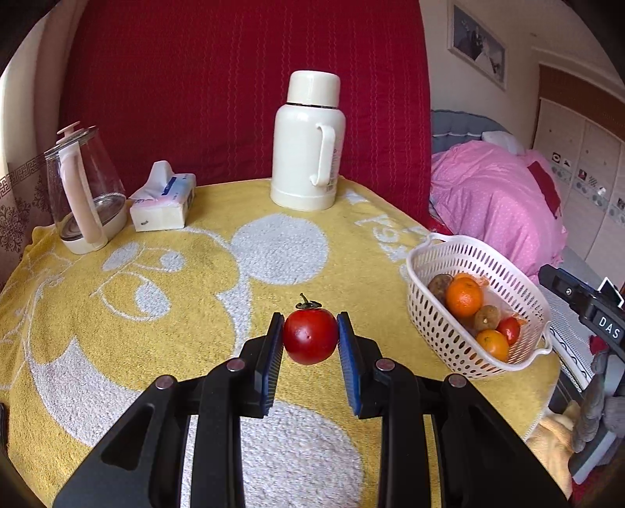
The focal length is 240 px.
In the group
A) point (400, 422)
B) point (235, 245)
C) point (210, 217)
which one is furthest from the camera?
point (210, 217)

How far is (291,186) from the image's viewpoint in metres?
0.396

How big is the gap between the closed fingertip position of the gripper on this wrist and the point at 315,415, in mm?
90

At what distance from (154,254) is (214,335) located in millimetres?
158

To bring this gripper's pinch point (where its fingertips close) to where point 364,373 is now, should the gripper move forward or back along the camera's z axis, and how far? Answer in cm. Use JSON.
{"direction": "back", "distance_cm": 5.6}

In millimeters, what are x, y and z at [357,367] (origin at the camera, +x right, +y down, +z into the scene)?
(17, 39, 77)

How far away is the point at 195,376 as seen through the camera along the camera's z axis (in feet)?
0.551

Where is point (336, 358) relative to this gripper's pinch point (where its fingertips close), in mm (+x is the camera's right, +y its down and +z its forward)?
(24, 55, 68)

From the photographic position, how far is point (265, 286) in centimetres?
26.2

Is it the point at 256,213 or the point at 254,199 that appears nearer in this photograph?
the point at 256,213

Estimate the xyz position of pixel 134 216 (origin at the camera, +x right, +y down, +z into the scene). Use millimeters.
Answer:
(-274, -64, 298)

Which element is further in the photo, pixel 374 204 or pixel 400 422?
pixel 374 204

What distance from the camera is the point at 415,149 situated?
1024mm

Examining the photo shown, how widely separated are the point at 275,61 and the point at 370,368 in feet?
3.303

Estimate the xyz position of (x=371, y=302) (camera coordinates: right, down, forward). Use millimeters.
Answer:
(67, 50, 256)

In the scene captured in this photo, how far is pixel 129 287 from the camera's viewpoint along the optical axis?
0.224m

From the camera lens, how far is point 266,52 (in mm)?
657

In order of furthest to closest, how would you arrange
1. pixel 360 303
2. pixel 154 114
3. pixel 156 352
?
pixel 154 114, pixel 360 303, pixel 156 352

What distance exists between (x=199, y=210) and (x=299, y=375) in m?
0.325

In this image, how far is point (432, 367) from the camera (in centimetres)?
19.1

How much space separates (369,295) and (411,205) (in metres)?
1.035

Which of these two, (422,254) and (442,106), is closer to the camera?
(422,254)

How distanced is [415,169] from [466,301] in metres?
1.079

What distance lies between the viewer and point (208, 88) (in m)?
0.646

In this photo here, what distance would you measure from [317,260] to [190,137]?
0.731m

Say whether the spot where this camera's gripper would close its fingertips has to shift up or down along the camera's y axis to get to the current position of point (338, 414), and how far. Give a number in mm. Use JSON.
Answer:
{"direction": "down", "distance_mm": 87}

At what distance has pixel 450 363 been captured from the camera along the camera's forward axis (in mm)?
178
